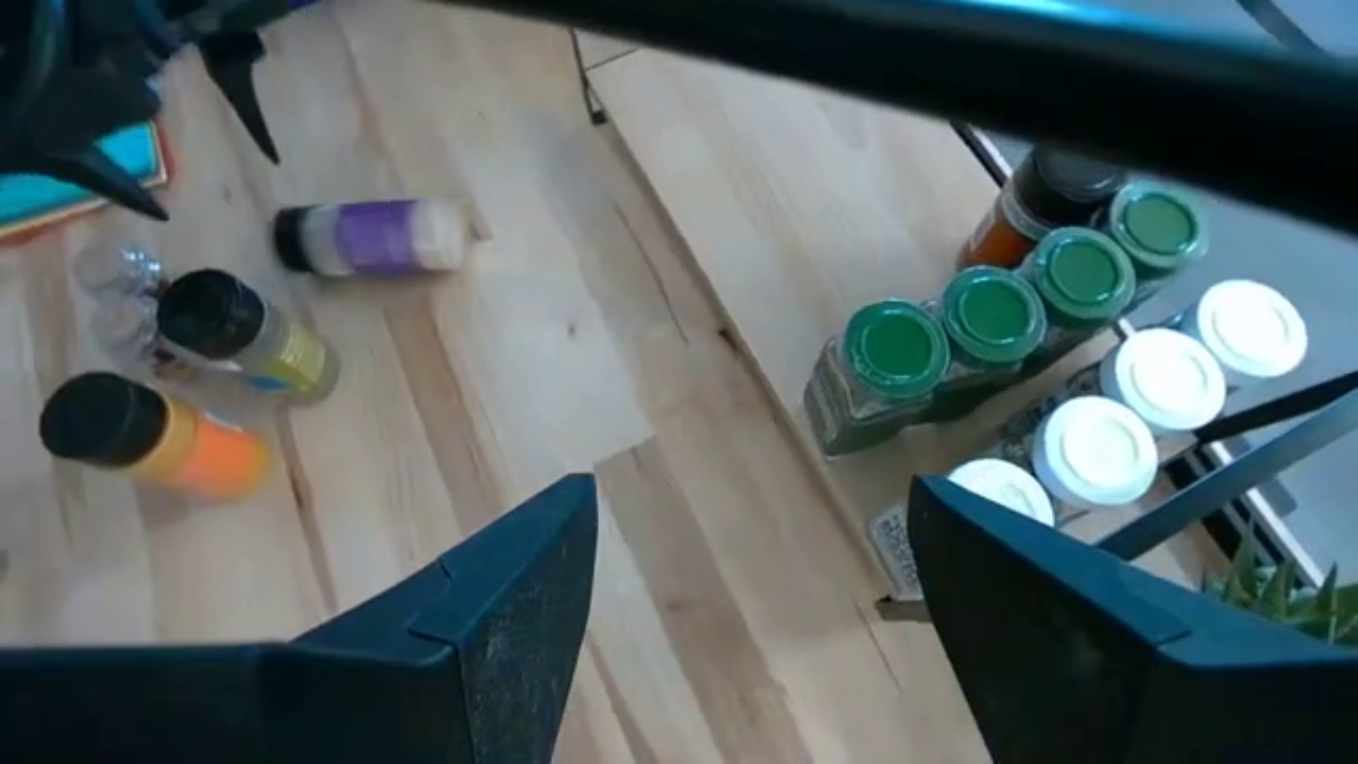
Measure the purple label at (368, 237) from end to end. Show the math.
True span ≈ 4.9 cm
Edge pixels: (336, 237), (412, 237)
Span in pixels = 412 - 336 = 76 px
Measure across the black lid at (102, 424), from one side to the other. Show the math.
True span ≈ 4.3 cm
Edge pixels: (94, 464), (113, 375)
Span in pixels = √((113 - 94)² + (464 - 375)²) = 91 px
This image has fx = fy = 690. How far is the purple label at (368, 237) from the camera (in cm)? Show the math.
Depth = focal length · true span / span in pixels = 690 · 4.9 / 76 = 44.5 cm
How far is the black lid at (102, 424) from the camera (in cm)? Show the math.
Depth = focal length · true span / span in pixels = 690 · 4.3 / 91 = 32.6 cm
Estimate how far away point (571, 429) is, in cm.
43.5
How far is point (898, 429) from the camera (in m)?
0.356
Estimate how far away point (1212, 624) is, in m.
0.060
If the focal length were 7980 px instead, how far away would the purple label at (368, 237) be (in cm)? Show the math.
Depth = focal length · true span / span in pixels = 7980 · 4.9 / 76 = 514.5 cm
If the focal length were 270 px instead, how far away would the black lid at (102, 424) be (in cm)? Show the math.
Depth = focal length · true span / span in pixels = 270 · 4.3 / 91 = 12.8 cm
